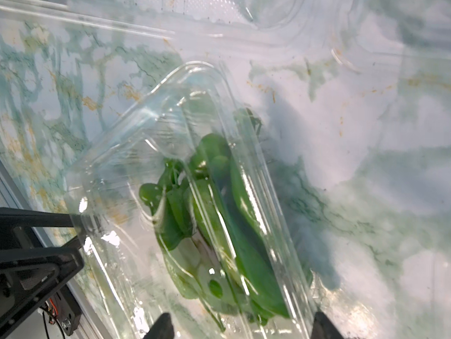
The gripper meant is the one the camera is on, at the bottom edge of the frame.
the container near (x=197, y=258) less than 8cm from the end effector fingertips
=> Yes
